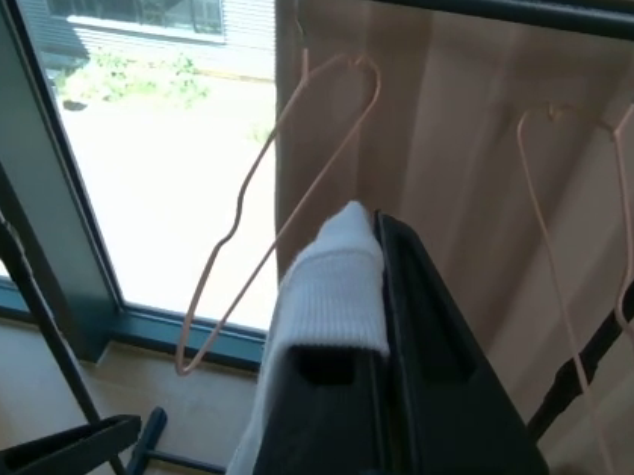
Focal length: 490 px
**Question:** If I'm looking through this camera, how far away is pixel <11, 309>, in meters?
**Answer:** 1.464m.

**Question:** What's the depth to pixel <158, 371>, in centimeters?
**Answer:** 144.6cm.

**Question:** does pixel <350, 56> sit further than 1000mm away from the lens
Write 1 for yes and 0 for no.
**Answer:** 0

